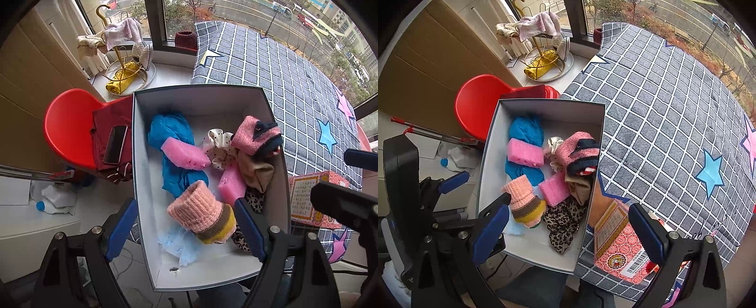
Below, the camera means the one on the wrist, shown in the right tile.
Operator: Which is more close to camera, the grey checked quilt located at 661,118 or the orange patterned carton located at 619,241?
Robot: Going with the orange patterned carton.
Operator: Find which of point 609,102 and point 655,201 lies farther from the camera.
Robot: Probably point 609,102.
Operator: is point 611,151 nearer to camera compared to the leopard cloth located at 562,225
Robot: No.
Operator: How far into the scene is point 575,227, counting from the camera?
Robot: That's 26.6 centimetres.
